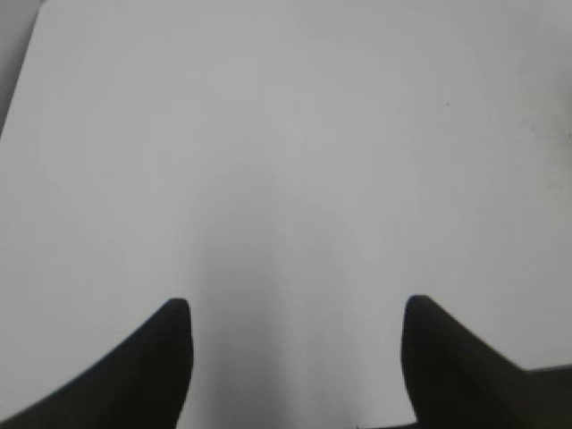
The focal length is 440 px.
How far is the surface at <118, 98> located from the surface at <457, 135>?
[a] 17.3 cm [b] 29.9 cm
[b]
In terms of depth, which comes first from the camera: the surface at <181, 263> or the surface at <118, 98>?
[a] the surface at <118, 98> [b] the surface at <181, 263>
[b]
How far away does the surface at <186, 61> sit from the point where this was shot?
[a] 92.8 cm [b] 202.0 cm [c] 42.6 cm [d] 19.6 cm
[c]
